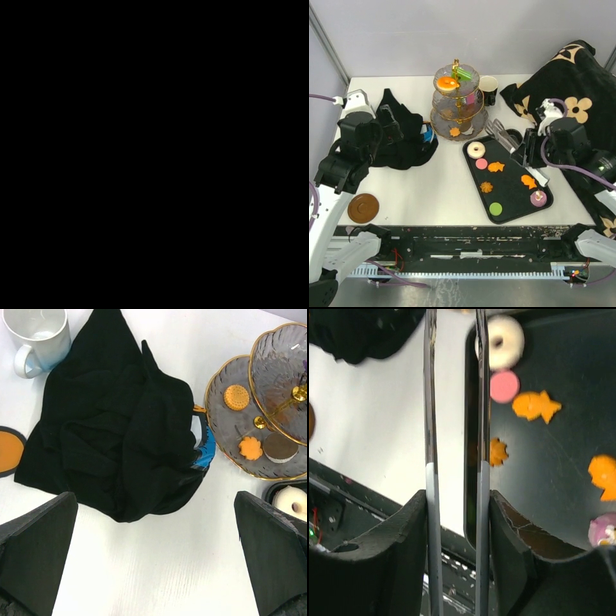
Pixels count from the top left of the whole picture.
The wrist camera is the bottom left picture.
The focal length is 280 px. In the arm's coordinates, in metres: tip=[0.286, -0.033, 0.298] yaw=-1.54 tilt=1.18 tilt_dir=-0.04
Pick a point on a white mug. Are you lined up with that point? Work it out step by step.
White mug: at (38, 331)
Spot straight below the gripper: (122, 529)
Gap right in the picture ≈ -0.145 m
Gap up in the picture ≈ 0.302 m
Picture right, in the arm's axes = (cos(yaw), sin(yaw)) = (cos(-1.54), sin(-1.54)) = (0.031, -1.000)
Picture up, in the arm's axes = (-sin(yaw), cos(yaw)) = (1.000, 0.031)
Move = gap right * picture right + gap up * picture up = -0.145 * (0.031, -1.000) + 0.302 * (1.000, 0.031) = (0.298, 0.154) m
Target = tip + move = (0.286, -0.033) + (0.298, 0.154) = (0.584, 0.121) m
Length of the move = sqrt(0.298^2 + 0.154^2) = 0.335 m
Lined up (within 0.02 m)? 0.335 >= 0.02, so no
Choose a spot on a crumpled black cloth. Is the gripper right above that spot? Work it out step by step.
Crumpled black cloth: at (113, 430)
Spot straight below the gripper: (122, 529)
Gap right in the picture ≈ -0.021 m
Gap up in the picture ≈ 0.136 m
Picture right, in the arm's axes = (cos(yaw), sin(yaw)) = (cos(-1.54), sin(-1.54)) = (0.031, -1.000)
Picture up, in the arm's axes = (-sin(yaw), cos(yaw)) = (1.000, 0.031)
Move = gap right * picture right + gap up * picture up = -0.021 * (0.031, -1.000) + 0.136 * (1.000, 0.031) = (0.135, 0.025) m
Target = tip + move = (0.286, -0.033) + (0.135, 0.025) = (0.421, -0.008) m
Length of the move = sqrt(0.135^2 + 0.025^2) = 0.137 m
Lined up (within 0.02 m)? 0.137 >= 0.02, so no
